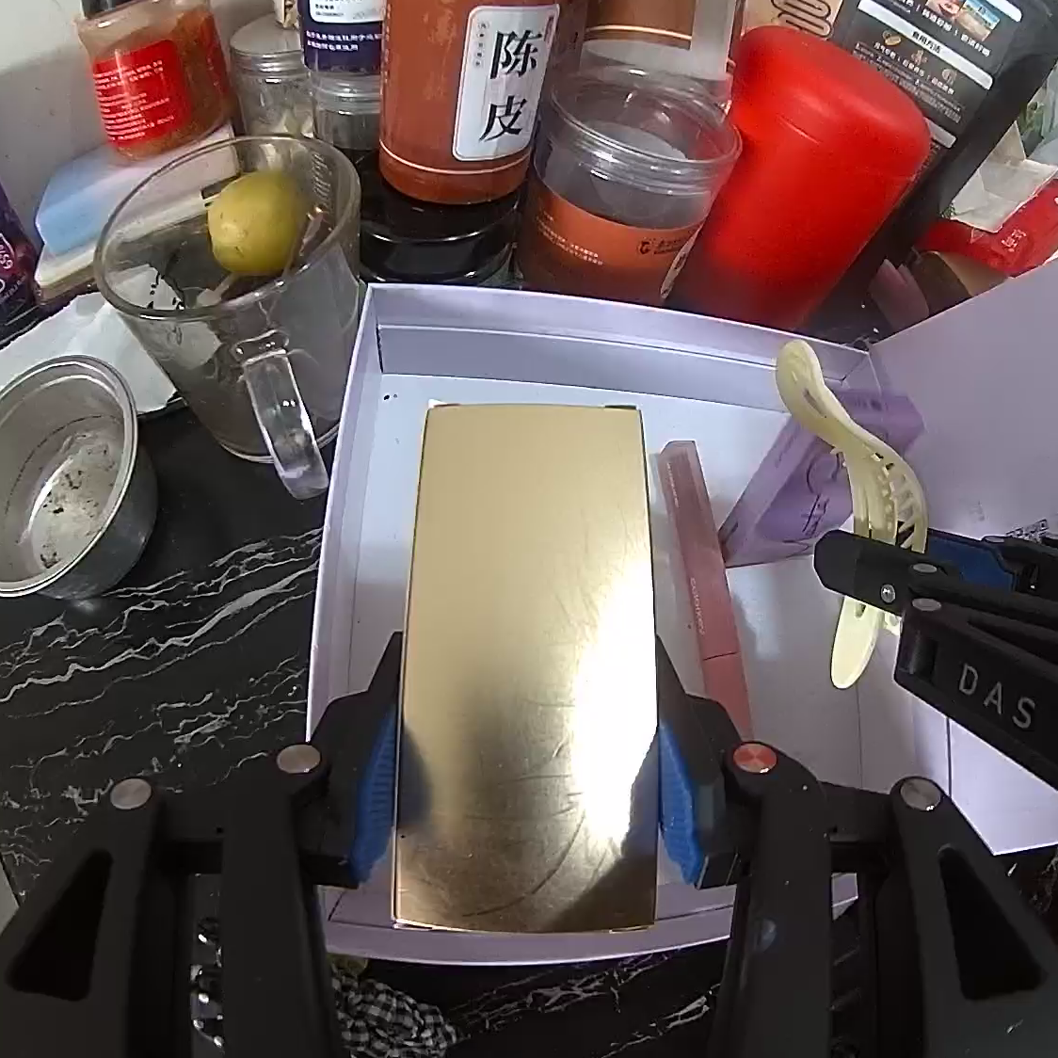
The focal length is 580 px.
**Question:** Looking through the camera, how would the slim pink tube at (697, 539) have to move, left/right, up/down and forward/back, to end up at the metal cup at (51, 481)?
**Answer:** Left: 28.4 centimeters, up: 2.4 centimeters, back: 2.7 centimeters

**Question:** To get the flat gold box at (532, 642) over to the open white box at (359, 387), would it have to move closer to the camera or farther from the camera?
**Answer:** Farther

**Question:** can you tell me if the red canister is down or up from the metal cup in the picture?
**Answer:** Up

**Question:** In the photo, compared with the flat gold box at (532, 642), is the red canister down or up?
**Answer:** Up

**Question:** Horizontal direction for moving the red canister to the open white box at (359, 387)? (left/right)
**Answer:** Left

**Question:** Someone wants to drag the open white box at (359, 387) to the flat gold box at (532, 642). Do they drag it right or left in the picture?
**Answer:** Right

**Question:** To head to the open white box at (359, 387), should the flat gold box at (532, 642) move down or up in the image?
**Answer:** Up

